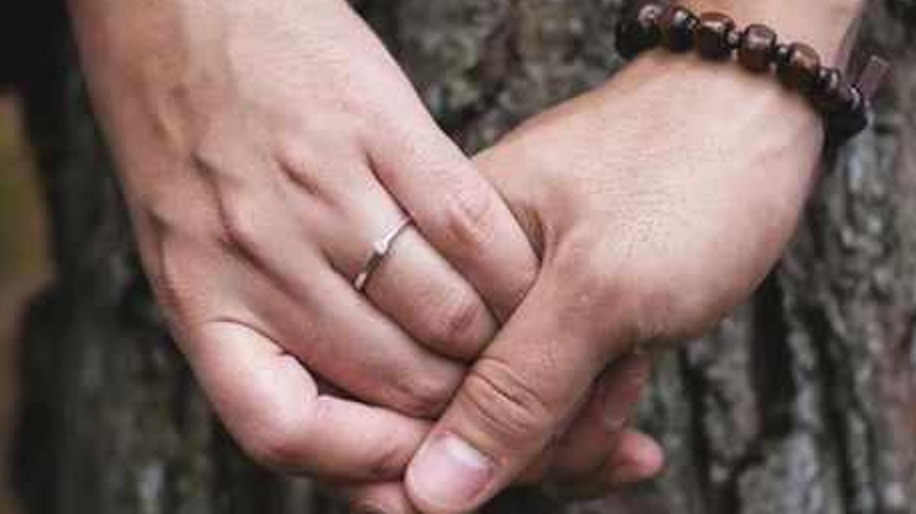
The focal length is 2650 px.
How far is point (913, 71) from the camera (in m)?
0.840
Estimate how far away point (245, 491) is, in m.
0.873
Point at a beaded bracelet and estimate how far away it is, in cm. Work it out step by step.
Location: (759, 59)
Edge pixels: (629, 13), (871, 103)
Size in pixels = √((871 − 629)² + (103 − 13)²) = 258 px
True size ≈ 7.0 cm
Depth = focal length × true size ÷ size in pixels = 2650 × 7.0 ÷ 258 = 71.9 cm
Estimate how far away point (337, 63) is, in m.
0.702
